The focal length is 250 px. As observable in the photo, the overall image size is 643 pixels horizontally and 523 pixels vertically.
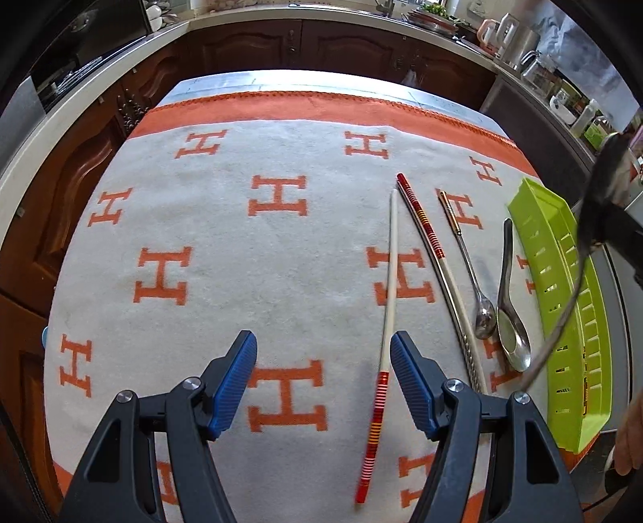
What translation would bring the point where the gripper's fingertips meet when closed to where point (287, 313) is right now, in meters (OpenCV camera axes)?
(-0.020, -0.010, 0.022)

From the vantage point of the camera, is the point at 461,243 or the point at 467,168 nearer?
the point at 461,243

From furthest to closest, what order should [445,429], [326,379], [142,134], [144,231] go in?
[142,134] > [144,231] > [326,379] > [445,429]

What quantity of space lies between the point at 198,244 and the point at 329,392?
13.5 cm

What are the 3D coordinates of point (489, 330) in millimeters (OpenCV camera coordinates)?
(135, 46, 160)

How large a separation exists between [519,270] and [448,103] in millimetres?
371

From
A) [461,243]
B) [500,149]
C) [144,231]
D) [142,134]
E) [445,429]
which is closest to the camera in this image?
[445,429]

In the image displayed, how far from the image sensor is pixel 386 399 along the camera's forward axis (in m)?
0.136

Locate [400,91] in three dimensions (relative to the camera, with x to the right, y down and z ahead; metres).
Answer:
(0.143, -0.323, 0.335)

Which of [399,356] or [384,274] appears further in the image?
[384,274]

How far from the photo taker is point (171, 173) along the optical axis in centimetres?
19.2

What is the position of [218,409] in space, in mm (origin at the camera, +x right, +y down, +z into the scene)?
(-33, 45, 67)

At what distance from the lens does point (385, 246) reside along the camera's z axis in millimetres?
182

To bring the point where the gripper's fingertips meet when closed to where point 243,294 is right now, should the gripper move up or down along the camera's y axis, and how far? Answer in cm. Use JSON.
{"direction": "up", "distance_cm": 2.1}

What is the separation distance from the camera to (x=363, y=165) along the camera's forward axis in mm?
218

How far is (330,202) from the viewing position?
19.4 centimetres

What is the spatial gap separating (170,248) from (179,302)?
0.045 metres

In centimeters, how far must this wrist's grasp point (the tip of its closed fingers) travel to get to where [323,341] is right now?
1.9

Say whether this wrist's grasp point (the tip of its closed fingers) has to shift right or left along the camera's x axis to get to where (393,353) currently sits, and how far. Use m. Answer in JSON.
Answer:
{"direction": "right", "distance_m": 0.037}

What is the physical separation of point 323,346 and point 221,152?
7.87 inches

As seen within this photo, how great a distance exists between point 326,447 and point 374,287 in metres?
0.110

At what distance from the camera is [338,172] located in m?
0.210

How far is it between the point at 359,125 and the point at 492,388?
0.969 ft

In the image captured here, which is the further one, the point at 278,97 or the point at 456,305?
the point at 278,97

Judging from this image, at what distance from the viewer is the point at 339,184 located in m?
0.203

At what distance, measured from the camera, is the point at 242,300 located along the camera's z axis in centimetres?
15.3

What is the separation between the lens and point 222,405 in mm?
71
